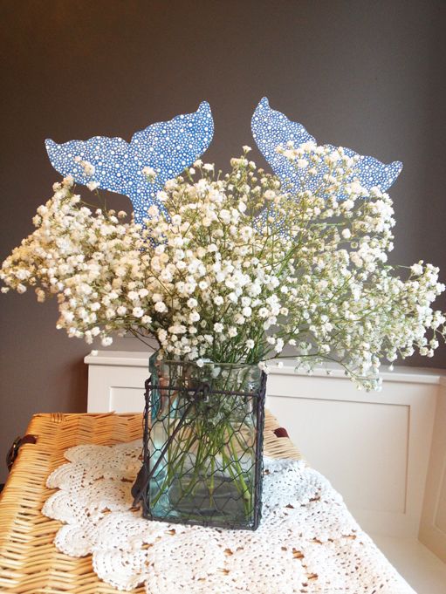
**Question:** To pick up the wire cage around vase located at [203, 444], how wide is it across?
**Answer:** About 105 mm, judging by the image.

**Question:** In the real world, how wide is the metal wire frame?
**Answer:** It measures about 107 mm.

